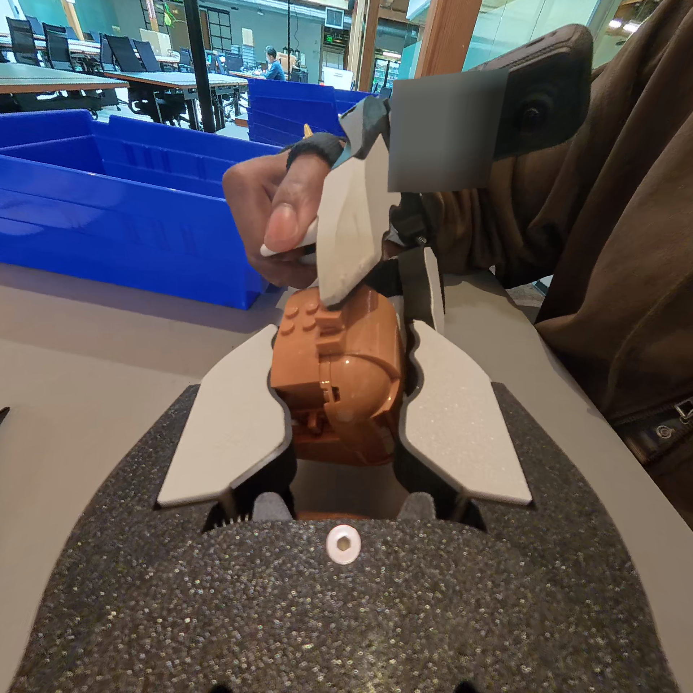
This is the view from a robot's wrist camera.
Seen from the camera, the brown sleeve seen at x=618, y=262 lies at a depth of 22.5 cm.
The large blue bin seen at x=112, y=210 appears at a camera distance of 21.7 cm.
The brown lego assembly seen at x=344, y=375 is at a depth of 8.6 cm.
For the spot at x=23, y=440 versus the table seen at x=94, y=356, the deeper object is the table seen at x=94, y=356.
